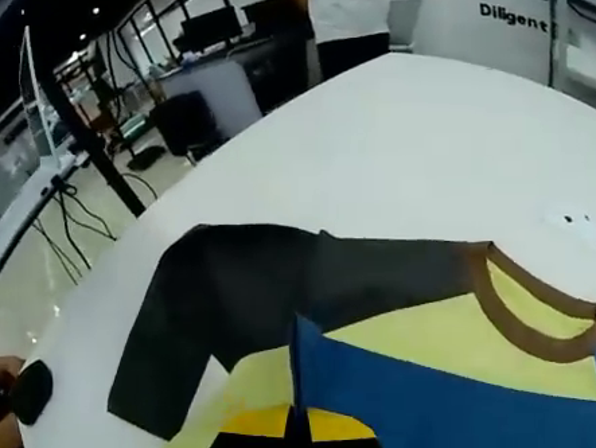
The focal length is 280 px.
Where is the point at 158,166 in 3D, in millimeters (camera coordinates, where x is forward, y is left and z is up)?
(2410, 1294, 591)

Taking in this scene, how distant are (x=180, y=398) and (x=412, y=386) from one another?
16.1cm

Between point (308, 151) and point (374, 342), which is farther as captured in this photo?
point (308, 151)

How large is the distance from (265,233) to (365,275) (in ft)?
0.295

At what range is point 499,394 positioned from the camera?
116mm

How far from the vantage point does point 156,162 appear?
8.193 ft

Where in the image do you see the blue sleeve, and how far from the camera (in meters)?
(479, 431), 0.104 meters

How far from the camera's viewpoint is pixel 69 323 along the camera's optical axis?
0.257m

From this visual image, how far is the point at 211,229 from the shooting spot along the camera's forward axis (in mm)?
242

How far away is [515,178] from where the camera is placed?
0.248 meters

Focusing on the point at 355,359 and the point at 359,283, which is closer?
the point at 355,359

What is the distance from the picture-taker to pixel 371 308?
0.608 ft

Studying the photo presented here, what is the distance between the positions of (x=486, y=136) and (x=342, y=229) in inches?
10.37

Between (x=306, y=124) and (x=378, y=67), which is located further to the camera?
(x=378, y=67)

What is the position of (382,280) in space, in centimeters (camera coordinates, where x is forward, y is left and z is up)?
(19.9, -6.3, -4.0)

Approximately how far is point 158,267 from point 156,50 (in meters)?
5.669

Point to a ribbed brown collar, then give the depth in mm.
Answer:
[532,310], 147 mm

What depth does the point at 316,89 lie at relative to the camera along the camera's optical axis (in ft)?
1.821

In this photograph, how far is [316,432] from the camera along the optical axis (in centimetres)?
7.4
